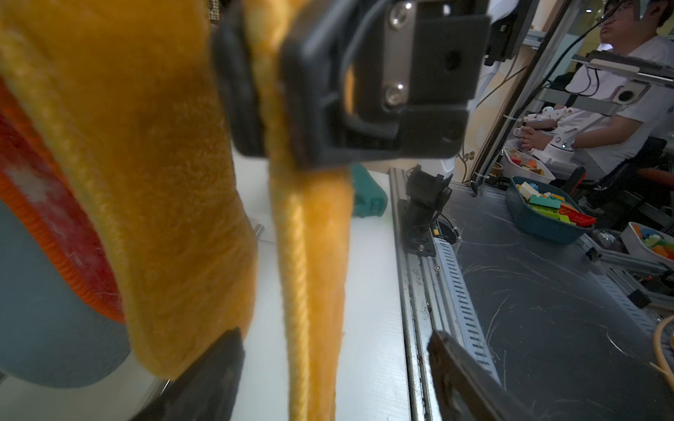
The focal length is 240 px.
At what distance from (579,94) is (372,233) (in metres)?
0.661

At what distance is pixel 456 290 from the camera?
0.445 meters

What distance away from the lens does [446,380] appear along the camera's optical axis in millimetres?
81

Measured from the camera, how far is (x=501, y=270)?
0.506 meters

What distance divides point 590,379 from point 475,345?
172 mm

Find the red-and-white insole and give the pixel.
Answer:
(54, 219)

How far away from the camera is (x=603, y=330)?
424 mm

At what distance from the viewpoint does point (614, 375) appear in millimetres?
361

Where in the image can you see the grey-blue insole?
[43,309]

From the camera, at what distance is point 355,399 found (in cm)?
28.7

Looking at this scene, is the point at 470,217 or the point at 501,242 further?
the point at 470,217

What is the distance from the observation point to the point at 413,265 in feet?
1.567

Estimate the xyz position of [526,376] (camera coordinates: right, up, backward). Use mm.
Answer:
(274, -226, -337)

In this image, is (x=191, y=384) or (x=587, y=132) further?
(x=587, y=132)

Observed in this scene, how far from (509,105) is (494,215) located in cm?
30.1

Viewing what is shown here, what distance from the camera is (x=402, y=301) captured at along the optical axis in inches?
16.18

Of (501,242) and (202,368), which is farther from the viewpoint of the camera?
(501,242)

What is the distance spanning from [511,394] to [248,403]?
34.1 cm

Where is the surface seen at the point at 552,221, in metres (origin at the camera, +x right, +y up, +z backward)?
(0.546, -0.029, -0.592)
